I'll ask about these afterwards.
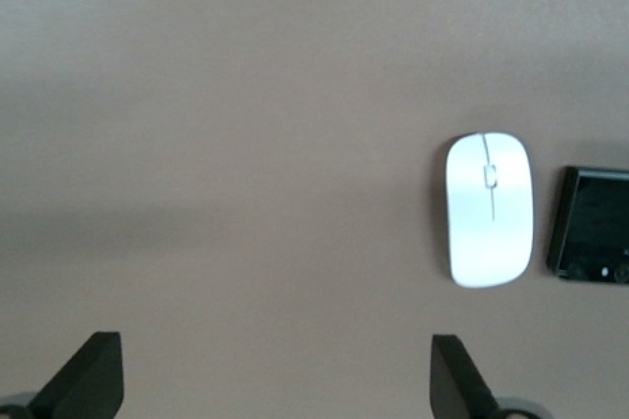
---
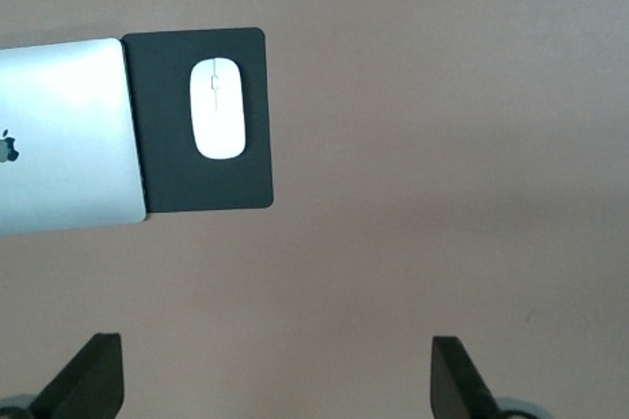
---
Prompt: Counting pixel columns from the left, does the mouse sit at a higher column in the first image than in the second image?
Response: yes

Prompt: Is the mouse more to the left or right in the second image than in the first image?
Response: left

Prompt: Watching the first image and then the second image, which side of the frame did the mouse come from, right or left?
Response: right

